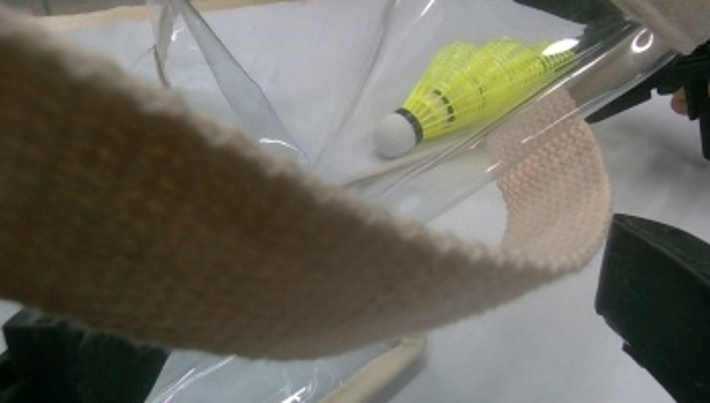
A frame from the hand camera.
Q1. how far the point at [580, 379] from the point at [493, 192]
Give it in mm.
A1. ~114 millimeters.

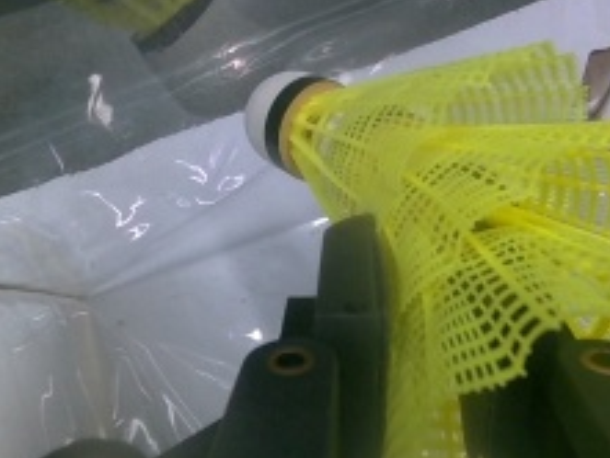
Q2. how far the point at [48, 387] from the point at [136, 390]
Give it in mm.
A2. ~35 millimeters.

